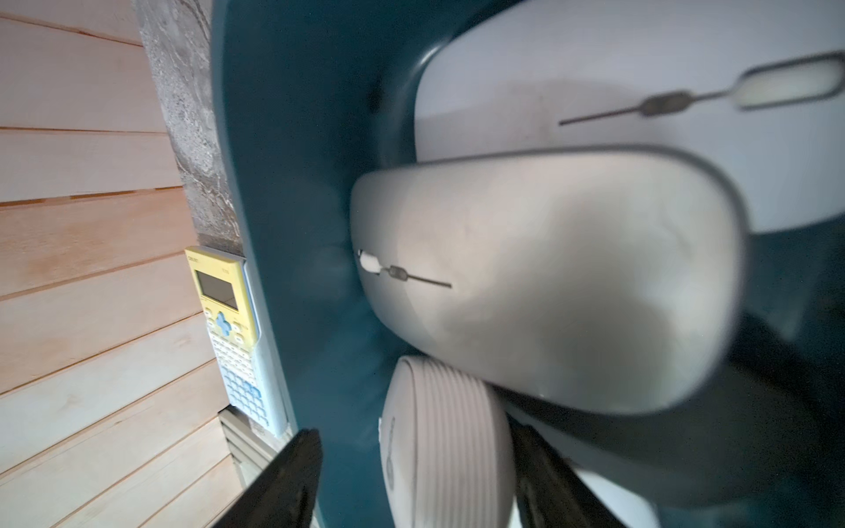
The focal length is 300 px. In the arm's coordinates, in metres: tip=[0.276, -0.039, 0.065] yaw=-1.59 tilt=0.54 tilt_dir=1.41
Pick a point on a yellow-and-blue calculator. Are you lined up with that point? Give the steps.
Yellow-and-blue calculator: pixel (229, 329)
Going straight down, the gripper lands at: (415, 437)
Gap right in the picture ≈ -0.207 m
Gap up in the picture ≈ -0.055 m (as if seen from straight overhead; perspective puts the point's pixel above the landing spot)
Picture right, in the arm's axes = (cos(yaw), sin(yaw)) = (cos(-1.59), sin(-1.59)) = (-0.019, -1.000)
Picture up, in the arm's axes = (-sin(yaw), cos(yaw)) = (1.000, -0.019)
Move = gap right · picture right + gap up · picture up = -0.207 · (-0.019, -1.000) + (-0.055) · (1.000, -0.019) = (-0.051, 0.208) m
Goal = tip + move = (0.276, -0.039) + (-0.051, 0.208) = (0.225, 0.169) m
Distance to move = √((-0.051)² + 0.208²) = 0.214 m
Lined up (within 0.02 m)? 0.214 ≥ 0.02, so no
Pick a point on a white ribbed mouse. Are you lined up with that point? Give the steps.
White ribbed mouse: pixel (443, 439)
Going straight down, the gripper lands at: (415, 437)
Gap right in the picture ≈ 0.011 m
Gap up in the picture ≈ 0.009 m
Picture right, in the arm's axes = (cos(yaw), sin(yaw)) = (cos(-1.59), sin(-1.59)) = (-0.019, -1.000)
Picture up, in the arm's axes = (-sin(yaw), cos(yaw)) = (1.000, -0.019)
Move = gap right · picture right + gap up · picture up = 0.011 · (-0.019, -1.000) + 0.009 · (1.000, -0.019) = (0.009, -0.011) m
Goal = tip + move = (0.276, -0.039) + (0.009, -0.011) = (0.285, -0.050) m
Distance to move = √(0.009² + (-0.011)²) = 0.014 m
Lined up (within 0.02 m)? 0.014 < 0.02, so yes
